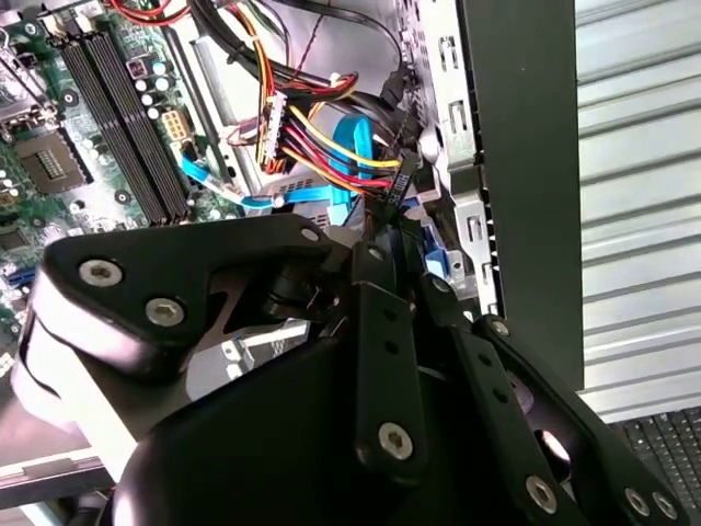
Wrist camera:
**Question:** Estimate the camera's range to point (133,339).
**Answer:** Measured from the camera, point (133,339) is 65 mm away.

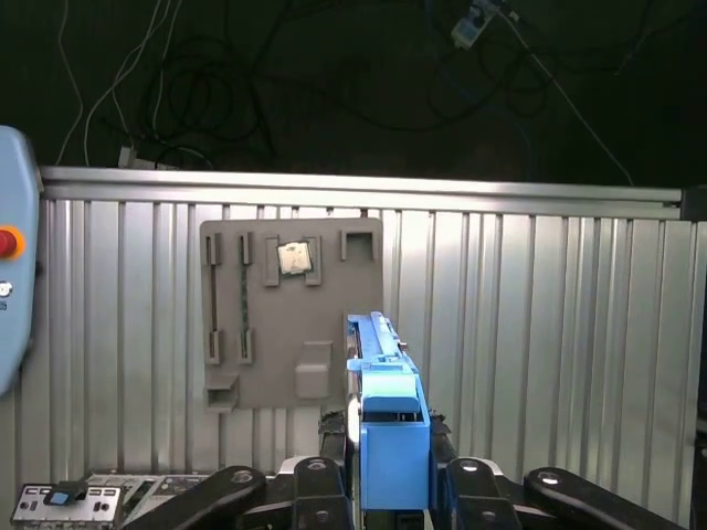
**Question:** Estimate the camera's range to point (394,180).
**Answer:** Measured from the camera, point (394,180) is 504 mm away.

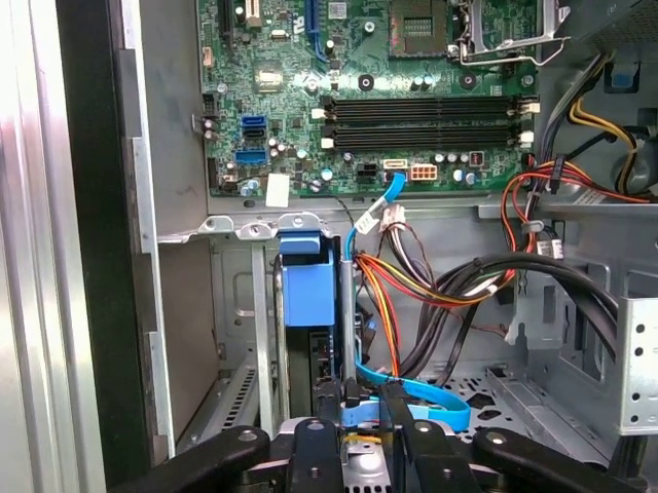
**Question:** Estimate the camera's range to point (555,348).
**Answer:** Measured from the camera, point (555,348) is 278 mm away.

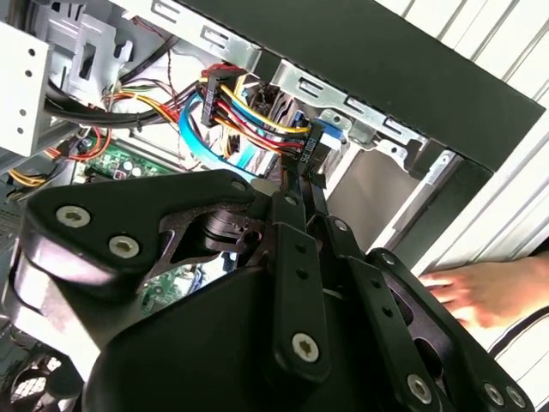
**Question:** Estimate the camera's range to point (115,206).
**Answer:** Measured from the camera, point (115,206) is 77 mm away.

